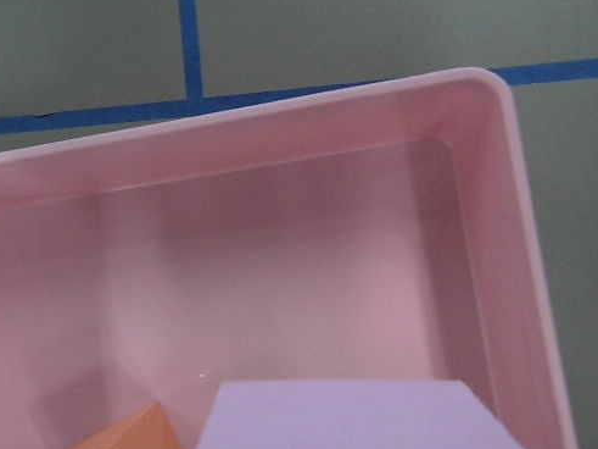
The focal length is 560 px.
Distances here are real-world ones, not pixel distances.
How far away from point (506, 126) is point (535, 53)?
0.121 metres

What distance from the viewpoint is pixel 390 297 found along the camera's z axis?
0.305m

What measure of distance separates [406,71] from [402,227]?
0.085 meters

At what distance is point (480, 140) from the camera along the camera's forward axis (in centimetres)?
23.9

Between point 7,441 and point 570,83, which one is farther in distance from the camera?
point 7,441

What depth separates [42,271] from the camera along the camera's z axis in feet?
1.093

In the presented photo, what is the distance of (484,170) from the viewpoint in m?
0.244

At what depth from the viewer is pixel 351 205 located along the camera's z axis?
307 millimetres

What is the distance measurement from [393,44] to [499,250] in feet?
0.432

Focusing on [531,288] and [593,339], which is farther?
[593,339]

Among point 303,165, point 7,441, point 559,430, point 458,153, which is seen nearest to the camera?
point 559,430

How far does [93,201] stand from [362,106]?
0.184 metres

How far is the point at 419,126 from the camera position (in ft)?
0.888

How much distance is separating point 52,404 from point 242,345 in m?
0.120

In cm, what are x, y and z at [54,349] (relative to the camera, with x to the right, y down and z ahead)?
(-14.4, 7.3, 33.3)

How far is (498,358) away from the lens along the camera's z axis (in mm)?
287

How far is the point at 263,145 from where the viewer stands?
0.266 m

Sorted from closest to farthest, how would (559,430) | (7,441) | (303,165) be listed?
(559,430) → (303,165) → (7,441)

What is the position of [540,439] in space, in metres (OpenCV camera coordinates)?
(0.099, 0.088, 0.234)

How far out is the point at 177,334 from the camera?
323mm

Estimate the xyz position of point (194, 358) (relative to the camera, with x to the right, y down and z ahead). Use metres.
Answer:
(-0.059, 0.075, 0.321)

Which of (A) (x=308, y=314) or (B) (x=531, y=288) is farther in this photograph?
(A) (x=308, y=314)

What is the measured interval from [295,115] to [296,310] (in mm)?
131
